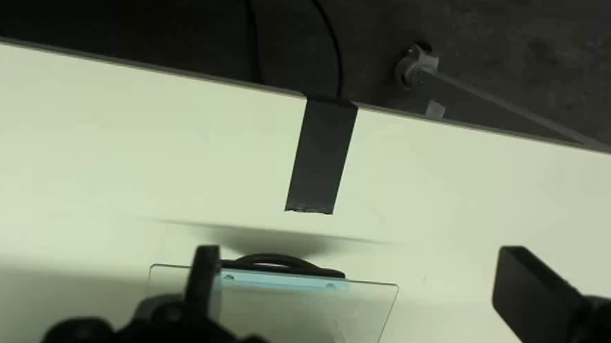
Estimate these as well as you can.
the open door located at x=304, y=323 depth estimate: 57.2cm.
pixel x=198, y=0 farther than pixel x=550, y=230 by: 48.9cm.
shallower of pixel x=511, y=11 and pixel x=484, y=310: Pixel x=484, y=310.
depth to pixel x=430, y=250: 57.0cm.
pixel x=582, y=101 camera distance: 138.6cm.
depth at pixel x=532, y=291: 14.2cm.
